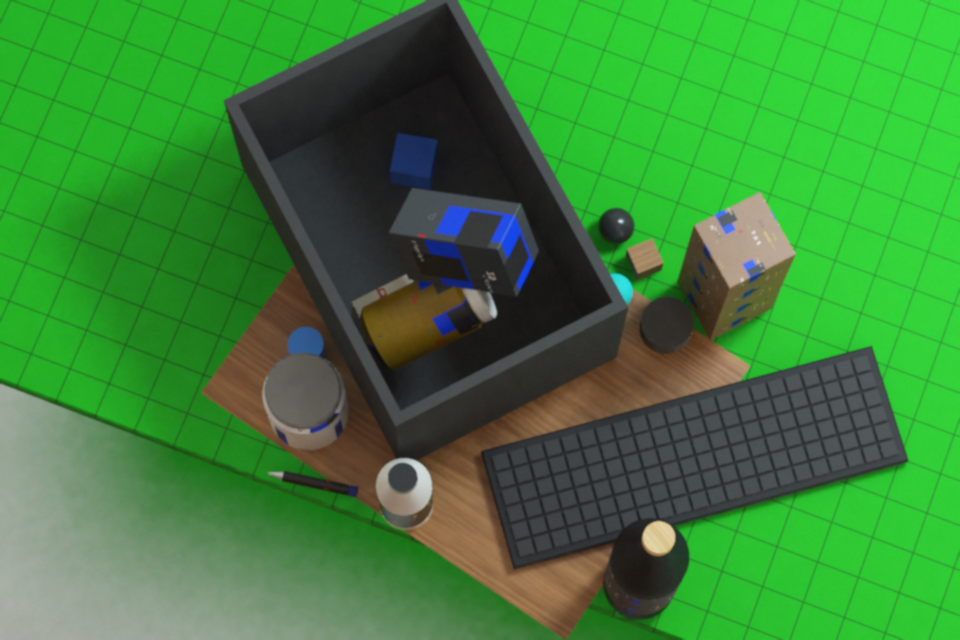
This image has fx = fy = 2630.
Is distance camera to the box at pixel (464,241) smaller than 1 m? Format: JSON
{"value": false}
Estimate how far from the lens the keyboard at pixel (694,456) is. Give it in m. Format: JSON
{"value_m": 2.78}
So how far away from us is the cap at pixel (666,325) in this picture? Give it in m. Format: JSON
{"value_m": 2.80}
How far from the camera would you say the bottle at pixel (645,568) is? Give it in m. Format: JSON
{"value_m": 2.54}
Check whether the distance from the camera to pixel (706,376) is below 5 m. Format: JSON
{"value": true}
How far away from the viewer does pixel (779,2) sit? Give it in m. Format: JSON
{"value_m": 2.92}
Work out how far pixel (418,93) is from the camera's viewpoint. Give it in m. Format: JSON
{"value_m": 2.89}
